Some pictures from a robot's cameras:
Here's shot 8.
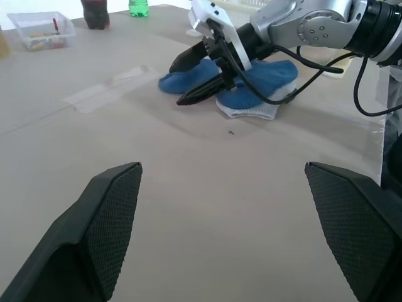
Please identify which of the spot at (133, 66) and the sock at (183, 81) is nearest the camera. the sock at (183, 81)
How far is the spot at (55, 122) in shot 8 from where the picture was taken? 31.0cm
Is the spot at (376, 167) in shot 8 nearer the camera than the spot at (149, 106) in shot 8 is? yes
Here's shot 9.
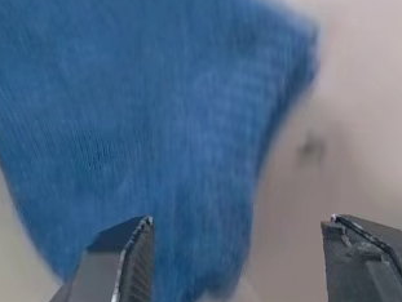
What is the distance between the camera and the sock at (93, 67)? 14.4cm
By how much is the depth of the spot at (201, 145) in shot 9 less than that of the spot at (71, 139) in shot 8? 15.2cm
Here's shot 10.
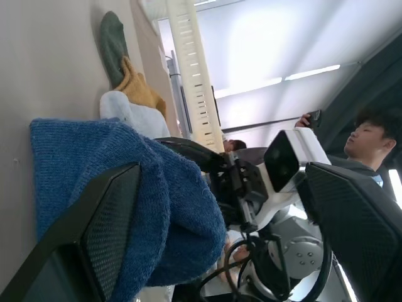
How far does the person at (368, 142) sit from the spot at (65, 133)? 112.9cm
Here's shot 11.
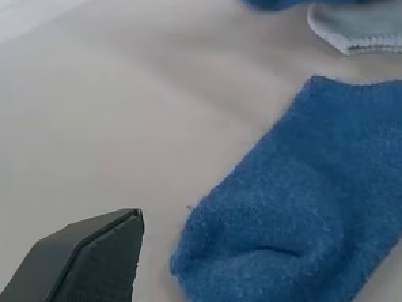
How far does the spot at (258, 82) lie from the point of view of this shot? 29.1cm
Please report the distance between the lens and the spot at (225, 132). 25.8cm
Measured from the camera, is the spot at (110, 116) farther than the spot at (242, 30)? no
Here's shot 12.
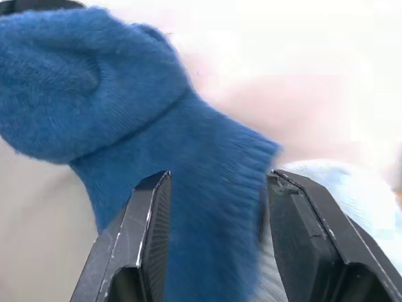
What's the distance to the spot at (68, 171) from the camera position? 13.9cm
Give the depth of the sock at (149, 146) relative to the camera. 13.1cm
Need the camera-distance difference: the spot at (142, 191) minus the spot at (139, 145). -5.4cm
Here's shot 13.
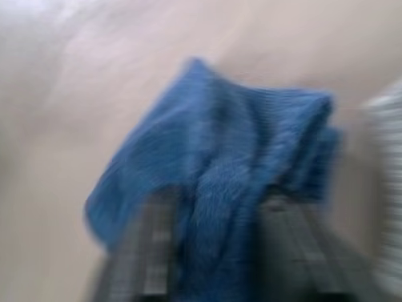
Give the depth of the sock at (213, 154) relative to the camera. 9.4cm
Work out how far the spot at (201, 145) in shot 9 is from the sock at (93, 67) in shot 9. 3.9cm
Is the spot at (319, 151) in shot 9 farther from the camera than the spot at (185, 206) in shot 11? no
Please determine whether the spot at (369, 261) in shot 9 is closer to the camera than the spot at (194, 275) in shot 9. yes
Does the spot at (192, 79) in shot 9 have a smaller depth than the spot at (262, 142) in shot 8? yes
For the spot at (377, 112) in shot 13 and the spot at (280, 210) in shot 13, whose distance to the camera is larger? the spot at (377, 112) in shot 13
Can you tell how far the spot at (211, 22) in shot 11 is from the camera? 34.2cm
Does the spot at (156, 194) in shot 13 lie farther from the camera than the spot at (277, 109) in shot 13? no
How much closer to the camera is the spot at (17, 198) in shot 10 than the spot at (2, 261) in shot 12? 3.1cm
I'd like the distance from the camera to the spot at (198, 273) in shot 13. 8.1cm
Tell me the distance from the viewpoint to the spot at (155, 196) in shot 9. 12.6cm
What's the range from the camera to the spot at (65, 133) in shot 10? 11.5cm
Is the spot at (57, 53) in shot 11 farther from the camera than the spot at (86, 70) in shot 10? yes
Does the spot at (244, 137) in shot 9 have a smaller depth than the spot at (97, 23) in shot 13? yes
